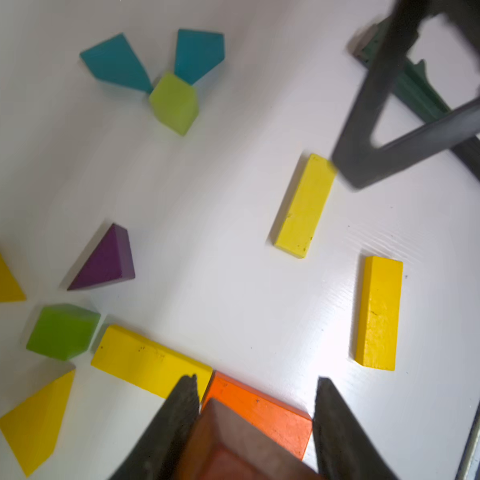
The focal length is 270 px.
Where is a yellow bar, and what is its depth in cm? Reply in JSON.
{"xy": [383, 272], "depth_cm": 24.0}
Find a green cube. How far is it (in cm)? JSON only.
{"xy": [173, 97], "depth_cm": 22.9}
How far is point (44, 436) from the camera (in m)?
0.192
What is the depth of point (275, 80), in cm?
26.9
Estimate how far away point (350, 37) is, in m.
0.285
